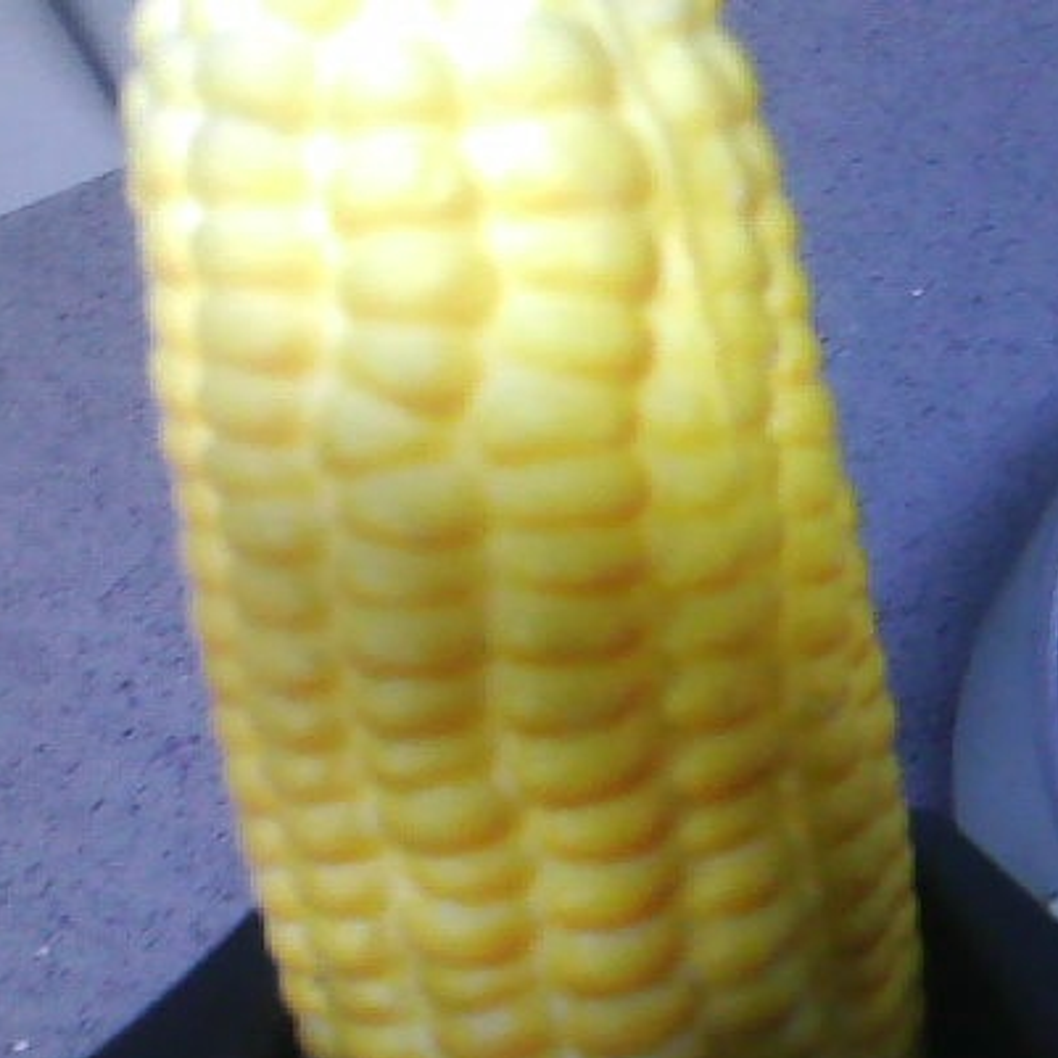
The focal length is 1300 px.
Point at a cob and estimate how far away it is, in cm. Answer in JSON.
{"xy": [521, 513], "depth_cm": 7.4}
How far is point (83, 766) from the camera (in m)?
0.438
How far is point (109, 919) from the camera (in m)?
0.418
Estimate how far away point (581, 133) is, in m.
0.072
